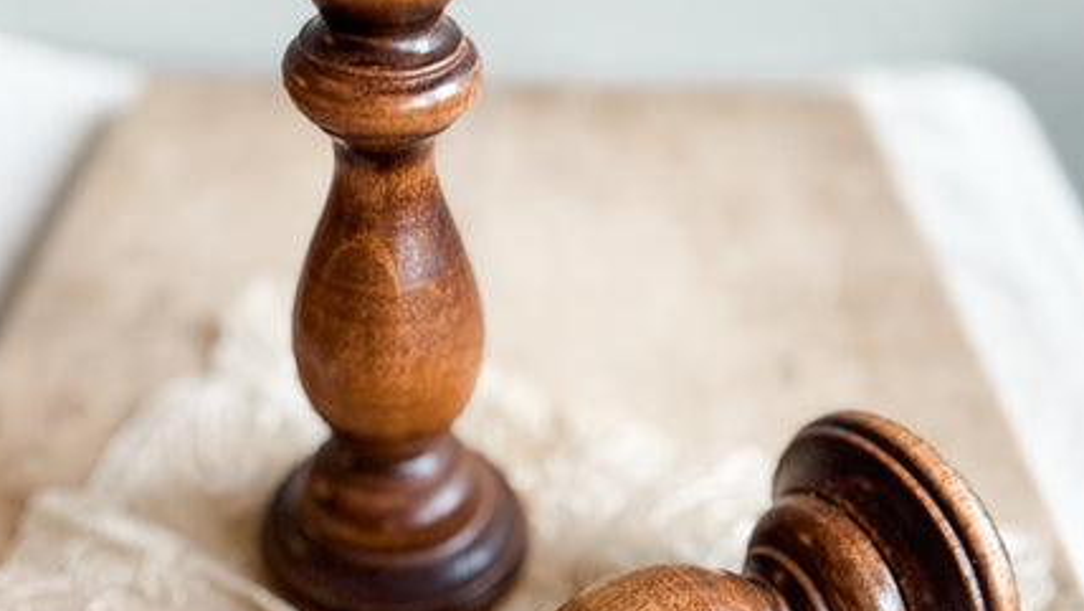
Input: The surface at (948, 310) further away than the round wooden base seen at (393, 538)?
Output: yep
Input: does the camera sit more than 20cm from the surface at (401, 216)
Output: yep
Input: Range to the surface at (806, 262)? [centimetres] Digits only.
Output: 53.1
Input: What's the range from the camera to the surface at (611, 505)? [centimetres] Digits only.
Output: 43.7
